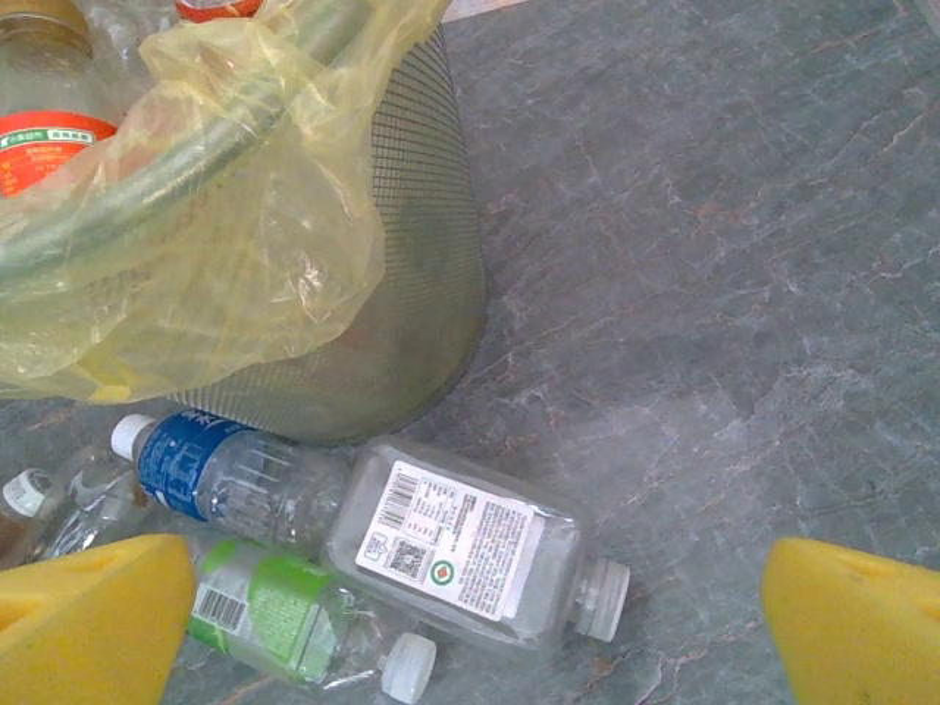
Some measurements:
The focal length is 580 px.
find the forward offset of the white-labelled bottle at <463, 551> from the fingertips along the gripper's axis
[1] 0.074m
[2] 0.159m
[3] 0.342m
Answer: [2] 0.159m
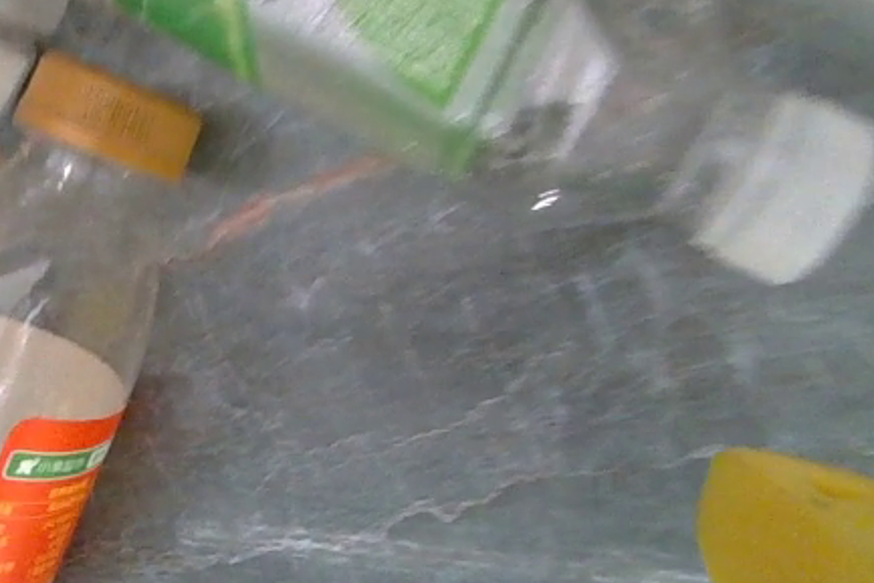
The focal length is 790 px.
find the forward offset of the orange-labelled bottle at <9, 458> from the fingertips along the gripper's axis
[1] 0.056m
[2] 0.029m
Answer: [1] 0.056m
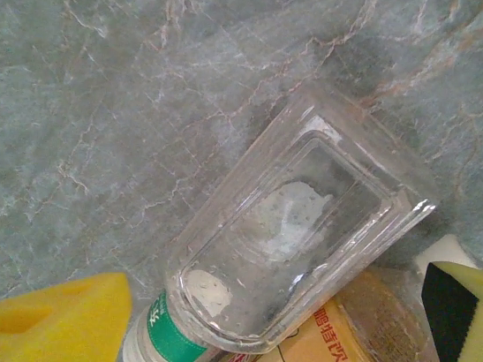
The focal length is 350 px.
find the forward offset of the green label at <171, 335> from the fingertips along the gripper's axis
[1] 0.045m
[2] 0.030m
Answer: [2] 0.030m
